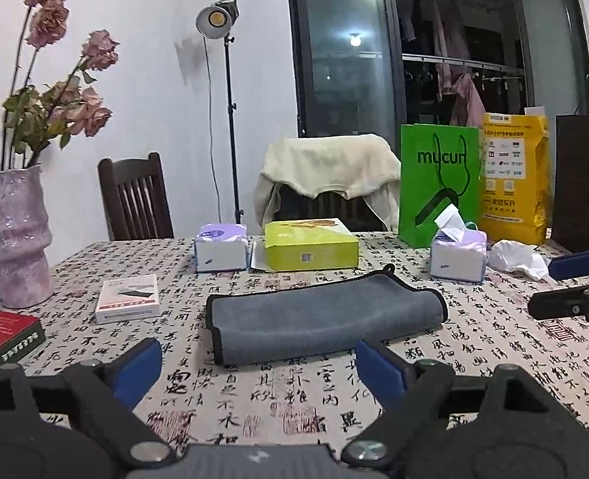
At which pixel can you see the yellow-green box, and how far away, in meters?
(312, 246), 0.664 meters

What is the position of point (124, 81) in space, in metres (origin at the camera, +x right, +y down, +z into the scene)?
(-0.582, -0.562, 1.121)

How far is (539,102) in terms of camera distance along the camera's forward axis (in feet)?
6.82

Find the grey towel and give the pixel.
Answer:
(325, 321)

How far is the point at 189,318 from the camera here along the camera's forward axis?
494 millimetres

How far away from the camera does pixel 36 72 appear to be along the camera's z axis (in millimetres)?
640

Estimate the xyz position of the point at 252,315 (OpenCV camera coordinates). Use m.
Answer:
(-0.053, 0.098, 0.471)

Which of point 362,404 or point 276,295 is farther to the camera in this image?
point 276,295

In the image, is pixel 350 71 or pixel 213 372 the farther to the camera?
pixel 350 71

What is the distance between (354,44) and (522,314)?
2099 millimetres

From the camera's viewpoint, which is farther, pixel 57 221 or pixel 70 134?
pixel 57 221

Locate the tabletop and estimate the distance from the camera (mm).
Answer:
(519,335), 406 mm

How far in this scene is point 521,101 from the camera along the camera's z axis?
290.9 centimetres

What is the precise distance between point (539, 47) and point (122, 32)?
8.683 feet

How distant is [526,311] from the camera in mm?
462

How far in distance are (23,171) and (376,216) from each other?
142.2 centimetres

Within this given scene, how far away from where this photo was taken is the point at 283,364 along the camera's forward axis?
1.264 feet

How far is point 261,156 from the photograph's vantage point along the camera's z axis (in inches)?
79.75

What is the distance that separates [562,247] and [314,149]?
109.7cm

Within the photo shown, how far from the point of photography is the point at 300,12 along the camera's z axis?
199.0 cm
